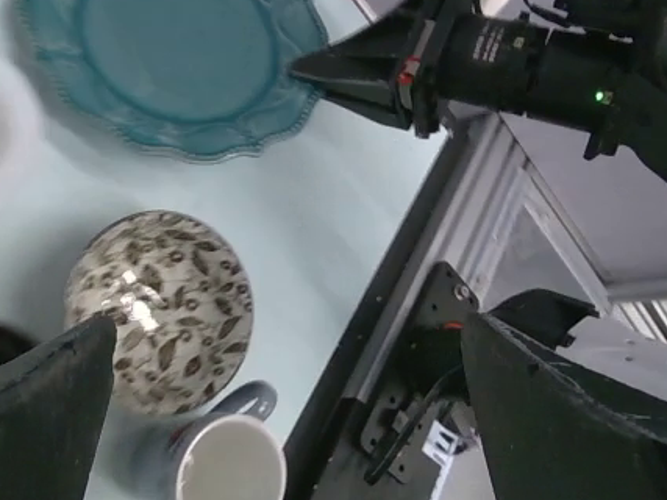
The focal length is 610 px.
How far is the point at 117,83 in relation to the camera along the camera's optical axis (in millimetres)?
392

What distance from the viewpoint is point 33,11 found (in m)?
0.35

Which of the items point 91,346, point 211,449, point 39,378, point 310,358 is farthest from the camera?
point 310,358

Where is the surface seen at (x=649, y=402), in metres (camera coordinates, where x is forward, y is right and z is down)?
(0.095, 0.048, 0.023)

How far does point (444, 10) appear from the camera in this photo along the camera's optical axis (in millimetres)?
376

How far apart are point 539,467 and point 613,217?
70.4 centimetres

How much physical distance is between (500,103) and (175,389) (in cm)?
26.6

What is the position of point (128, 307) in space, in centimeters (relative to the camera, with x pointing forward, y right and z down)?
(37.8, -13.0, 3.6)

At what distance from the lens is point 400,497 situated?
1.673 ft

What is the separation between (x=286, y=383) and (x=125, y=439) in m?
0.13

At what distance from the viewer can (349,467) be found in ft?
1.58

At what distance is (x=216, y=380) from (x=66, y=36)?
9.22 inches

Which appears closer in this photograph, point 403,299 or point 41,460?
point 41,460

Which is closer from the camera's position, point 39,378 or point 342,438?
point 39,378

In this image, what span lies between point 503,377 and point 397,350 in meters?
0.41

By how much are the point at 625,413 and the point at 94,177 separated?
0.36 metres

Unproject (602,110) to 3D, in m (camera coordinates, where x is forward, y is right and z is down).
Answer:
(0.349, 0.149, -0.078)

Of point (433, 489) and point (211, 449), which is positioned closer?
point (211, 449)

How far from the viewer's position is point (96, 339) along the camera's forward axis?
132 millimetres

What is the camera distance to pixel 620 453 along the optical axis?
3.19 inches

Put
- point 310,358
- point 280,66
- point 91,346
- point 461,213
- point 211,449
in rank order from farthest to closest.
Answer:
point 461,213 → point 310,358 → point 280,66 → point 211,449 → point 91,346

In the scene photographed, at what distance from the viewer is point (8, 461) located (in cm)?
9.1

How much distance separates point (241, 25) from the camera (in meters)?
0.44
